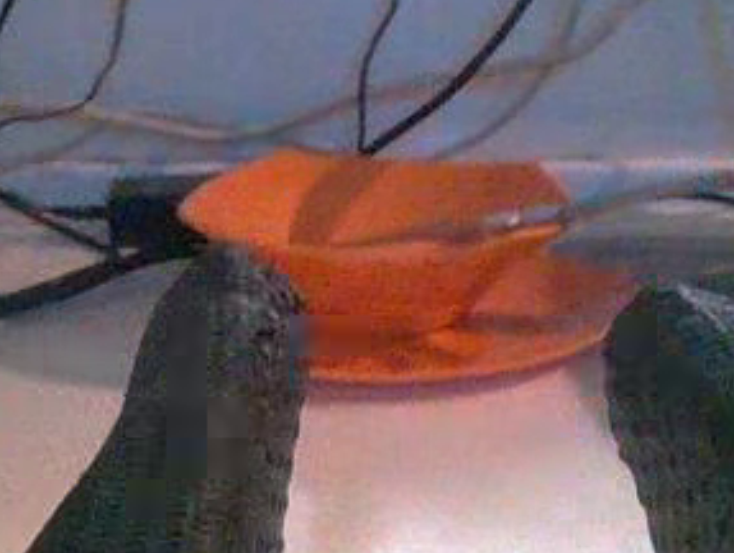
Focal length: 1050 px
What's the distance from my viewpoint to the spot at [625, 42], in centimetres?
65.6 cm
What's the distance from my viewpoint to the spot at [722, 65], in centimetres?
66.3 cm
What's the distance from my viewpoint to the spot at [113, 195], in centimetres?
62.7 cm
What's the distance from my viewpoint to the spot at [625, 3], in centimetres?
64.2 cm
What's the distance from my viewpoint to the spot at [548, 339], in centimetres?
48.4 cm
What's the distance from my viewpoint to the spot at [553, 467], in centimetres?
37.5 cm
